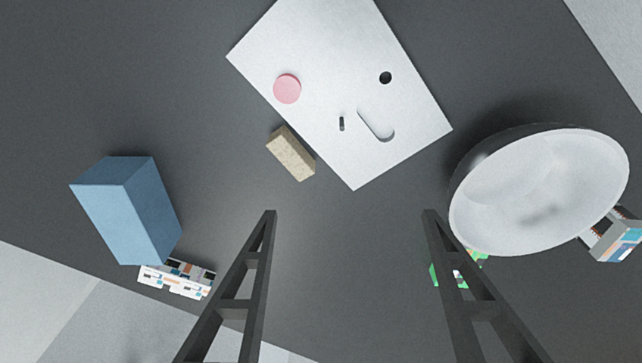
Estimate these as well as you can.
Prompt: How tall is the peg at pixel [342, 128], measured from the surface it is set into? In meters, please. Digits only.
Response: 0.02

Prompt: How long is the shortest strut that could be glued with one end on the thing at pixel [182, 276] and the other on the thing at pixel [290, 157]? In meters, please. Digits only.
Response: 0.23

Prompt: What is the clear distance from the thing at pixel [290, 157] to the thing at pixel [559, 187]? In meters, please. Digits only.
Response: 0.13

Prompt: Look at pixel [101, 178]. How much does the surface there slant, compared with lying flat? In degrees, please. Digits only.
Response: 90

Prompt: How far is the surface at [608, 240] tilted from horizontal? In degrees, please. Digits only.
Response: 90

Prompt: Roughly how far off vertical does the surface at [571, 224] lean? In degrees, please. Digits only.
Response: 10

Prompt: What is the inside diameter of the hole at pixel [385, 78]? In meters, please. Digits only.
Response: 0.01

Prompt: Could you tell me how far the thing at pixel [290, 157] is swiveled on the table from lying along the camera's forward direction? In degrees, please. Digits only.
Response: 38

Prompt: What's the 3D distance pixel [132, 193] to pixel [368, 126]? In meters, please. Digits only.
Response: 0.24

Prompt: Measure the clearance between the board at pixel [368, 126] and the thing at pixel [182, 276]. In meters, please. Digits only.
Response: 0.25

